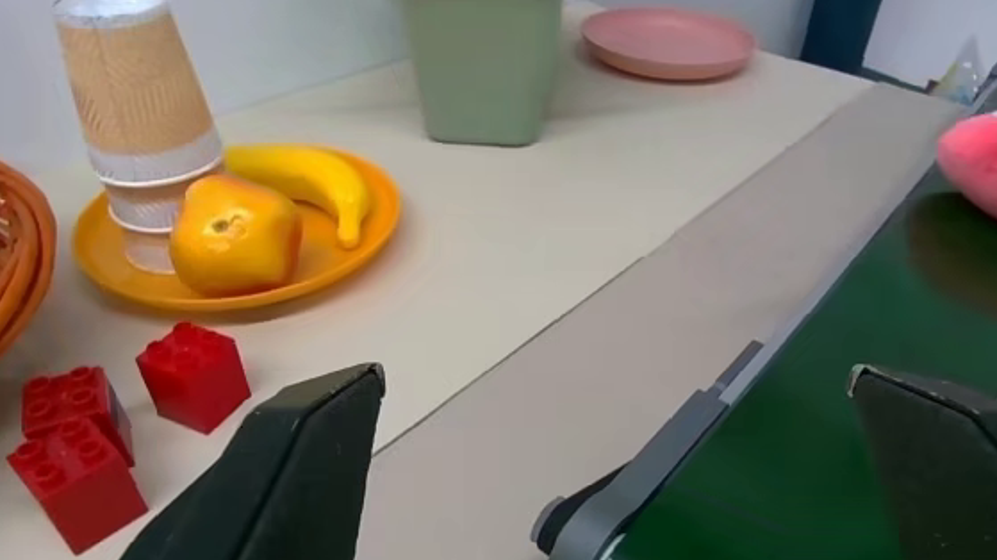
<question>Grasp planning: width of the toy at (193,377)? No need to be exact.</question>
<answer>About 4 cm.</answer>
